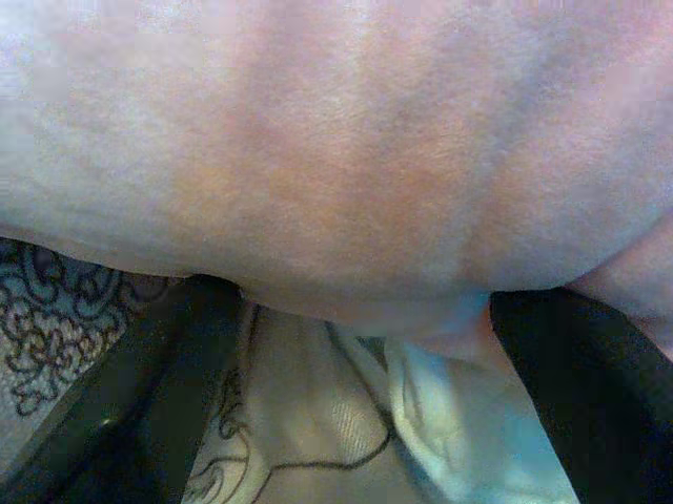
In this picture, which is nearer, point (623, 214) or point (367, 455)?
point (623, 214)

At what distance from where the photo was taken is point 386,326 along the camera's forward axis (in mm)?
106

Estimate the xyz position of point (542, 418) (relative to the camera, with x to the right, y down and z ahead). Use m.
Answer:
(0.040, 0.034, 0.084)

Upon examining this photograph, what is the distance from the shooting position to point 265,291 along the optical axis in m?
0.091

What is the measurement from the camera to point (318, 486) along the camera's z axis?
17.0 centimetres

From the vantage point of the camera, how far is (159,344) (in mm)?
67

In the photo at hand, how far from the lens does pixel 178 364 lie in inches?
2.68

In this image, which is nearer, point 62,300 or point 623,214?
point 623,214

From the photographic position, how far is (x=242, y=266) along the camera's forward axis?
0.255ft

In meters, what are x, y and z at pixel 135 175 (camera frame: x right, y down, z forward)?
(-0.031, -0.011, 0.065)

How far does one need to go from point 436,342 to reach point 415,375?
3.9 cm

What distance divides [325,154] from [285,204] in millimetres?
10

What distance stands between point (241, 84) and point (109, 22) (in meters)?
0.019

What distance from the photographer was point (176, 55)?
0.193ft

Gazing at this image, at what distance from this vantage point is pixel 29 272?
0.104 meters

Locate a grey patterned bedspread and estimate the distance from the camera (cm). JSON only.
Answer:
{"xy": [64, 315], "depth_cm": 10.9}

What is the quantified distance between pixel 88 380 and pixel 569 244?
0.251 feet

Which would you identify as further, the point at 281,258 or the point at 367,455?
the point at 367,455
